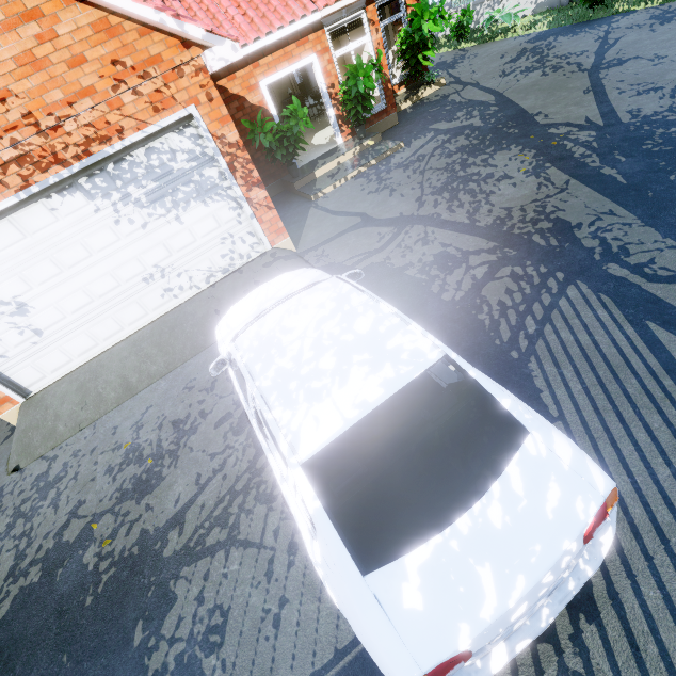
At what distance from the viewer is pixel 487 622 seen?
59.8 inches

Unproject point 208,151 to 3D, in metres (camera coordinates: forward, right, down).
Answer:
(5.62, -2.14, -3.08)

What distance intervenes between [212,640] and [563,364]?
12.9 feet

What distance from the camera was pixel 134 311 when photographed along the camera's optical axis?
6.22m

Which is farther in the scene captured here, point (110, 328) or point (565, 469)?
point (110, 328)

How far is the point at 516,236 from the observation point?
4.96 meters

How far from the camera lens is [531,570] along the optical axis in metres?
1.58

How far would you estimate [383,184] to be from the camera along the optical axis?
7.96 m

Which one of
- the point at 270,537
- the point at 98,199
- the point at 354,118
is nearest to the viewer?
the point at 270,537

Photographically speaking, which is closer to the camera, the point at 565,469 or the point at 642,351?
the point at 565,469

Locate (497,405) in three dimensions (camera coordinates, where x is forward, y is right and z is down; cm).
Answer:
(207, 97, 41)

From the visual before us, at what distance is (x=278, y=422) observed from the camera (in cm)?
222

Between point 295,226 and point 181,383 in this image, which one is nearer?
point 181,383

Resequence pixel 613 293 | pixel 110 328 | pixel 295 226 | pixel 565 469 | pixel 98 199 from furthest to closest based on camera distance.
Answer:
pixel 295 226, pixel 110 328, pixel 98 199, pixel 613 293, pixel 565 469

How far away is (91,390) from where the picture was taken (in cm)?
569

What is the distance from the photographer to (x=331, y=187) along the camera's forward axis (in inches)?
347

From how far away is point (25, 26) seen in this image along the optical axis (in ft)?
13.2

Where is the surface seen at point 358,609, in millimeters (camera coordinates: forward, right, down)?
(1714, 104, 1359)

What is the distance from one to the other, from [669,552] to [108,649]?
4393mm

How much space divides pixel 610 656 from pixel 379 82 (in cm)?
1248

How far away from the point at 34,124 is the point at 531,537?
679 centimetres

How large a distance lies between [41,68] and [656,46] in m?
12.4

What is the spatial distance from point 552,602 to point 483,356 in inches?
91.4
